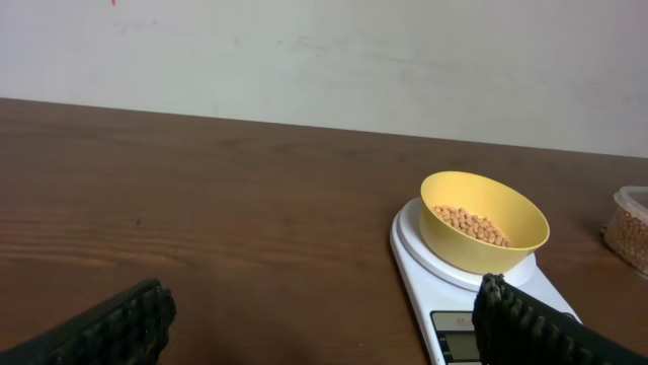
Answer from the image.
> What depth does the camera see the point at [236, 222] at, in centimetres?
35.7cm
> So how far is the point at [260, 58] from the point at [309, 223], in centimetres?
31.6cm
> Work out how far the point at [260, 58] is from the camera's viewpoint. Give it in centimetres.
54.3cm
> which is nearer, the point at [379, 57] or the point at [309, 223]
the point at [309, 223]
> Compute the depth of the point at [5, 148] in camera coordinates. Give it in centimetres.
40.3cm
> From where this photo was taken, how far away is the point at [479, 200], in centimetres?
36.4cm
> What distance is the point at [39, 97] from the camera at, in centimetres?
52.4cm
